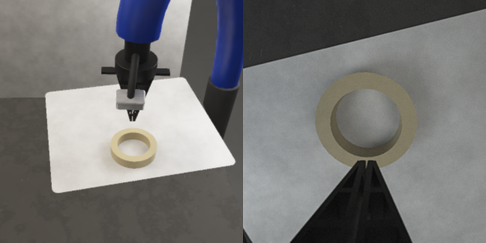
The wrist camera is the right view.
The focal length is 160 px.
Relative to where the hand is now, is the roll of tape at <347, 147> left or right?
left
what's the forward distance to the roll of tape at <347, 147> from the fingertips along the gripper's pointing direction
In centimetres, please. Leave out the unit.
7.6
